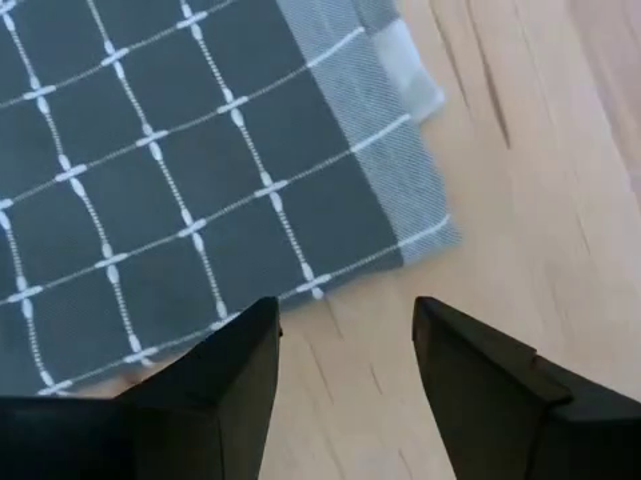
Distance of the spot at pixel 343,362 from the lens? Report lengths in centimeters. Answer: It's 15.3cm away.
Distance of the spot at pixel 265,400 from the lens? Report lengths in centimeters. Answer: It's 8.5cm away.
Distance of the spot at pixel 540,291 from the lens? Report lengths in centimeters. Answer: It's 15.4cm away.
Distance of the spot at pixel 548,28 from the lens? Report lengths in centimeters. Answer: It's 15.7cm away.
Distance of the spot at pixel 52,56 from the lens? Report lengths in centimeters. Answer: It's 15.6cm away.
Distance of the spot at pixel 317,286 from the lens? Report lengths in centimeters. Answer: It's 15.3cm away.
